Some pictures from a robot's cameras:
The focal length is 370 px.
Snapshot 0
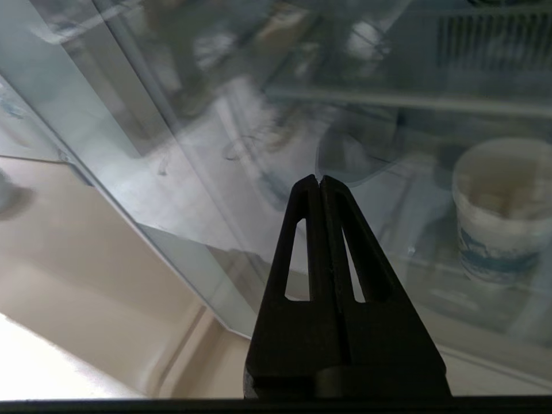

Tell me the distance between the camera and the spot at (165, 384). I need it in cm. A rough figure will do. 37cm
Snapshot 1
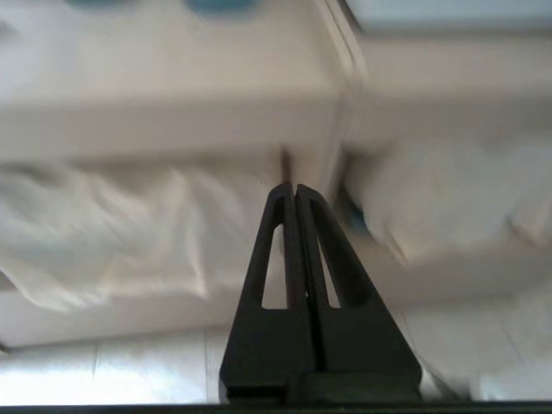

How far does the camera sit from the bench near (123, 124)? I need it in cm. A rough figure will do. 47cm
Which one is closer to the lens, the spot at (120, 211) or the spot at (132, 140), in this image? The spot at (132, 140)
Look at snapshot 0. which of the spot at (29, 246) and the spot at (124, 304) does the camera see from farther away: The spot at (29, 246)
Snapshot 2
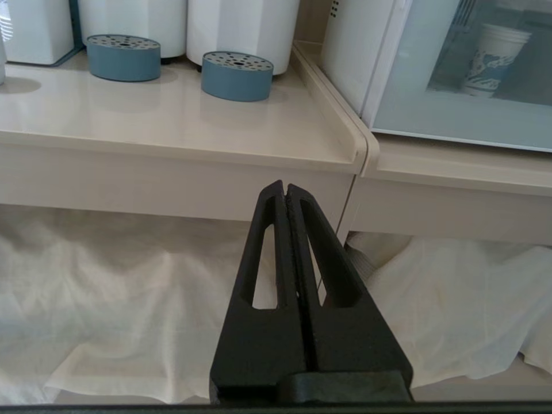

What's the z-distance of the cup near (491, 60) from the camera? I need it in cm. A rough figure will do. 61cm
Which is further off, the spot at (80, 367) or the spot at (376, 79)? The spot at (80, 367)
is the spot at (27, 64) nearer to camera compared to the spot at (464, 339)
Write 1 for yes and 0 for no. 1
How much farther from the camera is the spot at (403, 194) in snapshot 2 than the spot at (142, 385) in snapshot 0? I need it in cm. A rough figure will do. 14cm
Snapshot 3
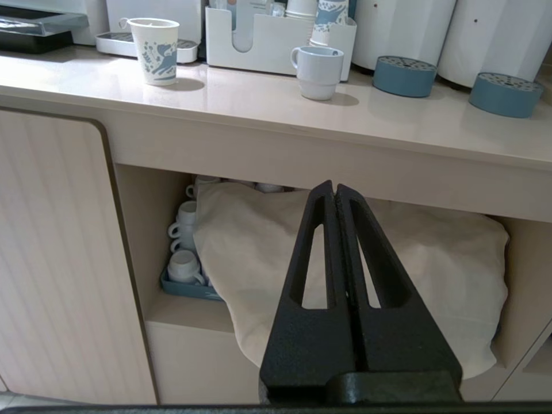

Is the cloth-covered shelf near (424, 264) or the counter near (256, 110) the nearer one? The counter
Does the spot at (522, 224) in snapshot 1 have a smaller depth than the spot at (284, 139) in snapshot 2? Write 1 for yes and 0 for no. 0
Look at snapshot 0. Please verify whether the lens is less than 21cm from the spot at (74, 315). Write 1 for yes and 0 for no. 0
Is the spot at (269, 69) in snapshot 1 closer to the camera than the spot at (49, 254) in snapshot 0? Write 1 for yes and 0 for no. 1
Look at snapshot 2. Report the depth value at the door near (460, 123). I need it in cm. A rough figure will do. 56cm
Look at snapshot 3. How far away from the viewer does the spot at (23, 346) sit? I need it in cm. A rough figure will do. 92cm
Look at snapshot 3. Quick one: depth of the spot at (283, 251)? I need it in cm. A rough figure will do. 82cm
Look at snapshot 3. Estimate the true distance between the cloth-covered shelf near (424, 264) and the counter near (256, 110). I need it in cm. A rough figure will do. 48cm
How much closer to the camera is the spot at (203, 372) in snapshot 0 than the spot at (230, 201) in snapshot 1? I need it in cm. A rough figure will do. 42cm
